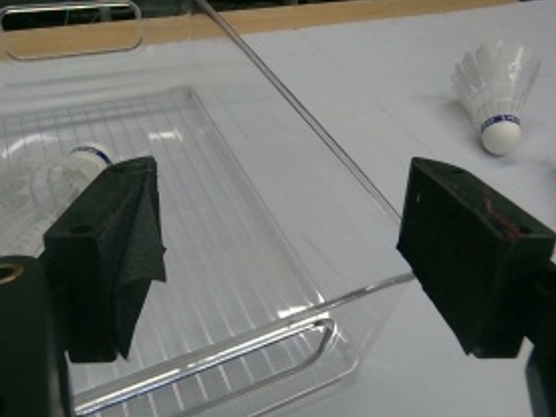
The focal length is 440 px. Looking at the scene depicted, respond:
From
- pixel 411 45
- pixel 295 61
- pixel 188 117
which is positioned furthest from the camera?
pixel 411 45

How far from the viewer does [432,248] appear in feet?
0.32

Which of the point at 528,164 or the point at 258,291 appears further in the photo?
the point at 528,164

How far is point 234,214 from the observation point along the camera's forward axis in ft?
0.83

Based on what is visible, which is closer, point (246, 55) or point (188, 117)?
point (246, 55)

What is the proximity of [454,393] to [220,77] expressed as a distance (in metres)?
0.22

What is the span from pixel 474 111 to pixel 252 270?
226 millimetres

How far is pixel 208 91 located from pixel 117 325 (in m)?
0.26

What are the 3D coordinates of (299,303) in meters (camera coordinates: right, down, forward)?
(0.010, 0.047, 0.216)

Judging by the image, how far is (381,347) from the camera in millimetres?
204

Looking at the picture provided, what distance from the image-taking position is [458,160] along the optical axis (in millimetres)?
321

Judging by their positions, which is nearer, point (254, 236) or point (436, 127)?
point (254, 236)

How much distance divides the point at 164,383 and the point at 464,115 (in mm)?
336

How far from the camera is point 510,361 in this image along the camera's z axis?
0.21 m

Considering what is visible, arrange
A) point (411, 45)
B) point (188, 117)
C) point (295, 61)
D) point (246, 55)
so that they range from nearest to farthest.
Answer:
point (246, 55)
point (188, 117)
point (295, 61)
point (411, 45)

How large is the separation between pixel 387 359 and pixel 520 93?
236 mm

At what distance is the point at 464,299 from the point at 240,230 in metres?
0.17

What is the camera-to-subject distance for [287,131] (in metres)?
0.22

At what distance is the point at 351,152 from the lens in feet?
1.03

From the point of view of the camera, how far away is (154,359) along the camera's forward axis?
0.609 feet

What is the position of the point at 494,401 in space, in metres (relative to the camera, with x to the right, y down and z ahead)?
(0.095, 0.085, 0.192)

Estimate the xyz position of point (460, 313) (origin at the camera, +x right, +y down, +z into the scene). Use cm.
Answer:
(3.7, 2.1, 8.9)

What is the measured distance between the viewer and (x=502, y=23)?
0.52m
